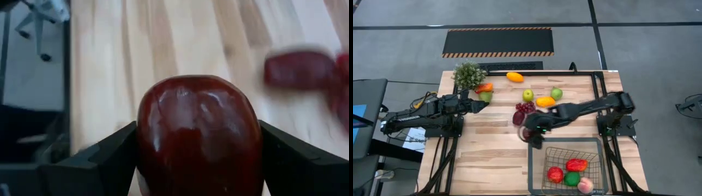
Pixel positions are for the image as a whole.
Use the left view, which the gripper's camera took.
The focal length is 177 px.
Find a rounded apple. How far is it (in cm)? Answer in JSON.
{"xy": [197, 135], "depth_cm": 7.5}
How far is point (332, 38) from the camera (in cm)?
27.7
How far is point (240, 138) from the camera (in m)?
0.075
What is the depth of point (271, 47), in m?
0.296
